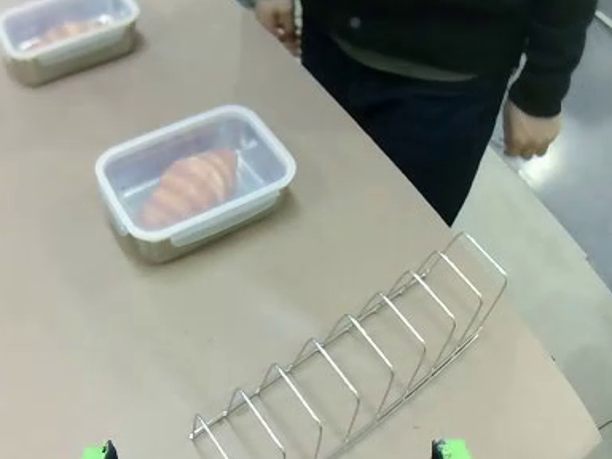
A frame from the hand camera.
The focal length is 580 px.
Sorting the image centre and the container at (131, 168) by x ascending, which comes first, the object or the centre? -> The object.
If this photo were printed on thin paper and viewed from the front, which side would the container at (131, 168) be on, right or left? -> Left.
